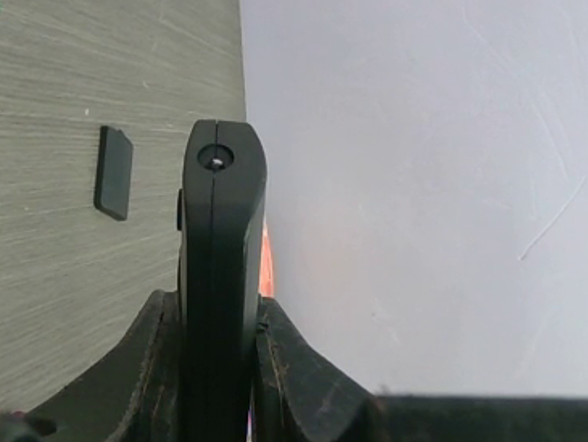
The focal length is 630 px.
how far away is the spot at pixel (x=459, y=36) from the camera in this shot
[centimeters] Just the number. 73.8
What's the camera's distance to the spot at pixel (x=438, y=292) in centimeters? Just the number. 76.7
Where along the depth axis is the spot at pixel (x=97, y=100), counting from the camera in centimeters? Just the number. 40.2
